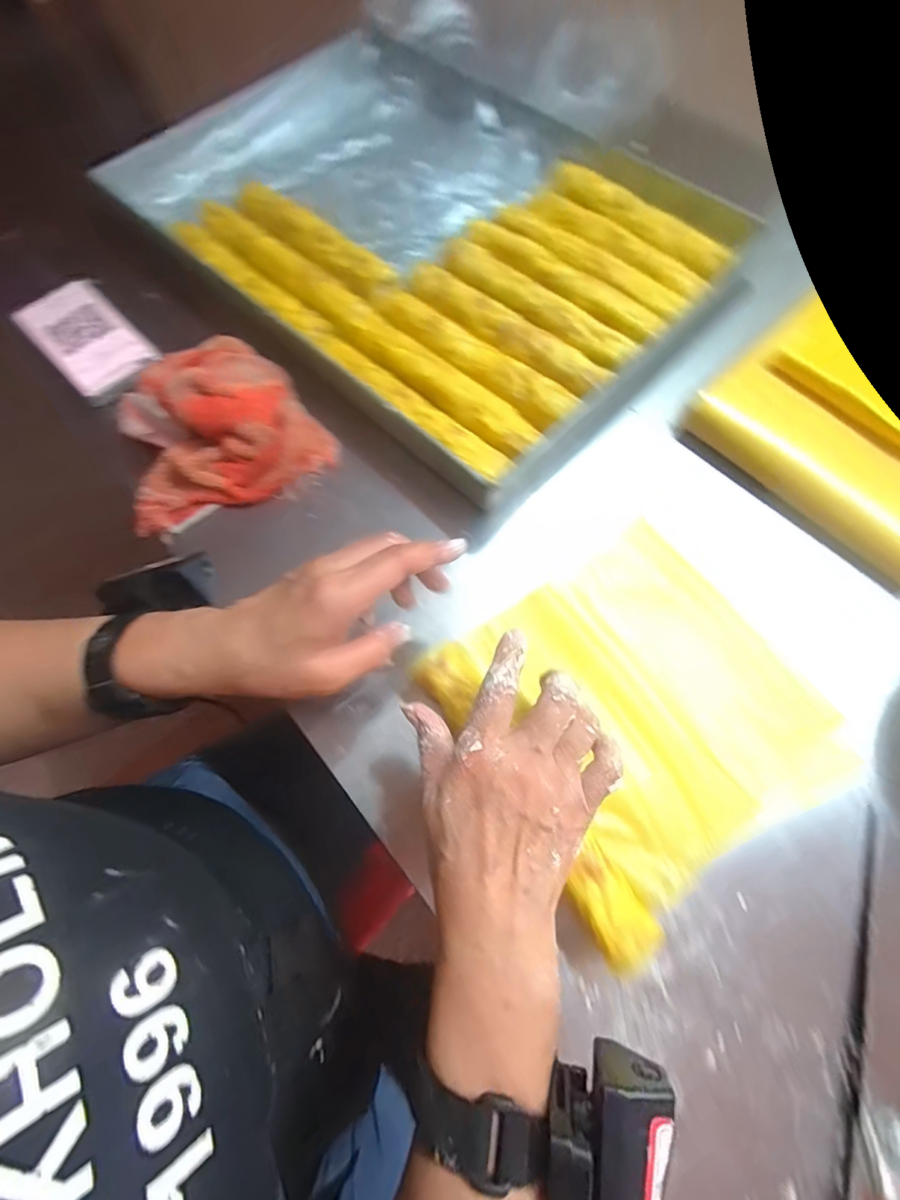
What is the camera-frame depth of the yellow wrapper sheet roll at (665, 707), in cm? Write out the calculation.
Edges: (430, 647), (645, 965)
Actual size across the line of sight ≈ 26.3 cm
Apparent size = √((645 − 430)² + (965 − 647)²) = 384 px
Focal length ≈ 460 px
Distance from the camera = focal length × actual size ÷ apparent size = 460 × 26.3 ÷ 384 = 31.5 cm
